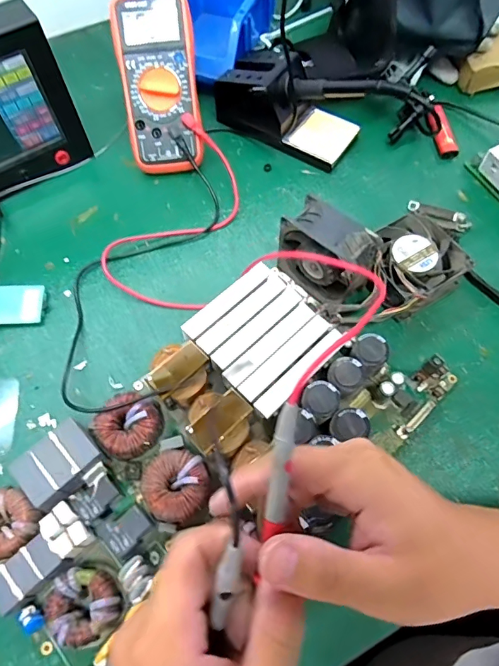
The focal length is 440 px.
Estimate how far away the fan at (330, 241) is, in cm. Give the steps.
Opposite edges: (322, 200), (322, 304)
Physical span ≈ 9.5 cm
Apparent span = 304 - 200 = 104 px
Depth = focal length * physical span / apparent span = 440 * 9.5 / 104 = 40.2 cm
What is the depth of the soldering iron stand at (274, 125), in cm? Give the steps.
Opposite edges: (230, 70), (334, 167)
Physical span ≈ 16.3 cm
Apparent span = sqrt((334 - 230)^2 + (167 - 70)^2) = 142 px
Depth = focal length * physical span / apparent span = 440 * 16.3 / 142 = 50.5 cm
